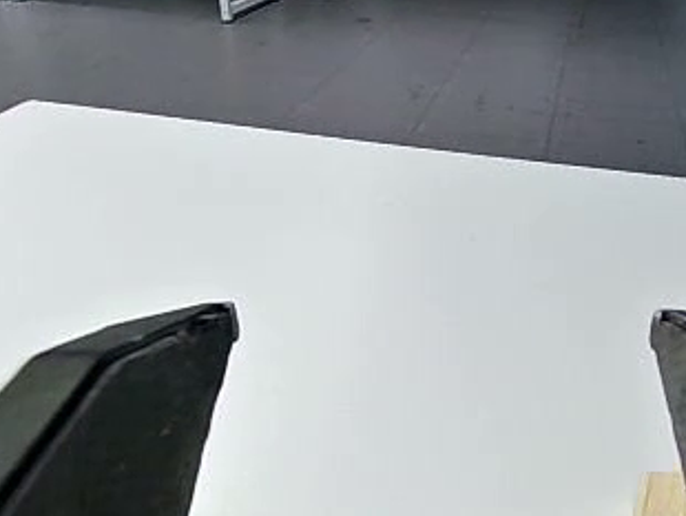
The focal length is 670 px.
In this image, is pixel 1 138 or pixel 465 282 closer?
pixel 465 282

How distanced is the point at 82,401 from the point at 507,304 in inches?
10.28

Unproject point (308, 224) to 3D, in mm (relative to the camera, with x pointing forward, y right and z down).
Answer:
(383, -18, -18)

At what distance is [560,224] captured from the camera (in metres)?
0.369

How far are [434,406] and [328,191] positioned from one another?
0.190m

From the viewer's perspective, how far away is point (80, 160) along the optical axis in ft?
1.517

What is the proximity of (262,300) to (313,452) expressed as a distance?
10.2 centimetres

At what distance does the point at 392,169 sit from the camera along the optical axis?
1.429 ft

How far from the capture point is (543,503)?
0.695ft

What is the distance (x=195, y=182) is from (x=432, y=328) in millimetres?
199

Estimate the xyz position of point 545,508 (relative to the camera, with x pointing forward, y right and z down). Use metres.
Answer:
(0.211, 0.067, 0.083)

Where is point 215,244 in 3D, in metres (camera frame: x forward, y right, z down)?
(0.370, -0.065, -0.006)

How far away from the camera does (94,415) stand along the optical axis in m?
0.069

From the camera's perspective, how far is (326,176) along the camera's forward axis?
0.430 metres

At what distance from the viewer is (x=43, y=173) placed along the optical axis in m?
0.449

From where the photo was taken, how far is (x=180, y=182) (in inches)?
17.03

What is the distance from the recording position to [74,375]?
0.238 ft

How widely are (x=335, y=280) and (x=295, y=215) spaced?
7.0cm
